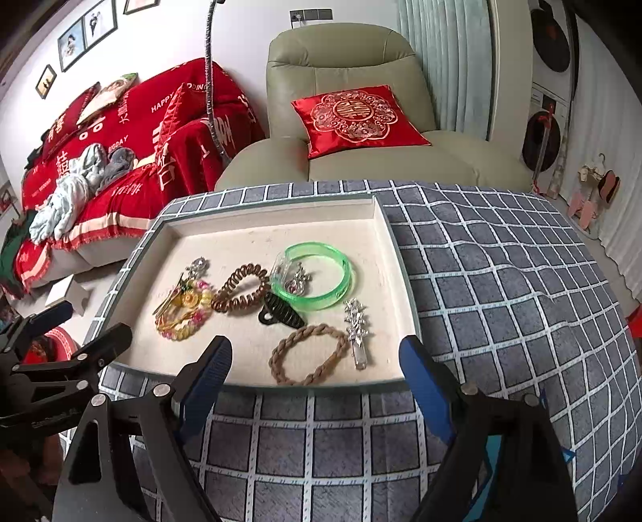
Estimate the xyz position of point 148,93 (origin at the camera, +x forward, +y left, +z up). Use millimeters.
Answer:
(899, 971, 1058)

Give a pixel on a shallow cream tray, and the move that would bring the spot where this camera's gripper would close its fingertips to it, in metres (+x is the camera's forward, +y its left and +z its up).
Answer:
(257, 225), offset (0.173, 0.073, 0.098)

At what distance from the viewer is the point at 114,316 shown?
0.197 meters

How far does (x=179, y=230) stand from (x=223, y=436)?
0.274 meters

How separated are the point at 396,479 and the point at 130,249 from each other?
1252 mm

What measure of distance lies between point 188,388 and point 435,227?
0.295 metres

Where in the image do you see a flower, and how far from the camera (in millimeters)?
[188,298], 223 millimeters

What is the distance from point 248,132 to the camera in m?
1.136

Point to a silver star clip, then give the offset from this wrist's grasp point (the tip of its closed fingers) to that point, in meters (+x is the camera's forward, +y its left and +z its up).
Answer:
(357, 325), offset (0.065, -0.034, -0.005)

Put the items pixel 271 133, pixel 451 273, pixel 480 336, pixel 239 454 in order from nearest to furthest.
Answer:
pixel 239 454
pixel 480 336
pixel 451 273
pixel 271 133

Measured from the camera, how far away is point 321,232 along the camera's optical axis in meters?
0.284

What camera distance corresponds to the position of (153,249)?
0.273m

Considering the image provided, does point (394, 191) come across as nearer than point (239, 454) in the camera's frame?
No

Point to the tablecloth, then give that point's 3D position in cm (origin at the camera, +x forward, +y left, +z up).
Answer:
[502,281], at (20.6, -19.9, -0.8)

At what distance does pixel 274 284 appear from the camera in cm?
21.3

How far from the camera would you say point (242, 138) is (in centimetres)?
106.1

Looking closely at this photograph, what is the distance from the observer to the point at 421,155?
24.48 inches

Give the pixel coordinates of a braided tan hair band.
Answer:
(307, 353)

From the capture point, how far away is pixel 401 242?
26.1 centimetres

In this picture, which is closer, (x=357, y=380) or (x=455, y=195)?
(x=357, y=380)

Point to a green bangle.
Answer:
[321,277]

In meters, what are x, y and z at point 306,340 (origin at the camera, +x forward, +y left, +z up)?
(0.193, 0.006, -0.053)

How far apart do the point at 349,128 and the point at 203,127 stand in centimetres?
49.6
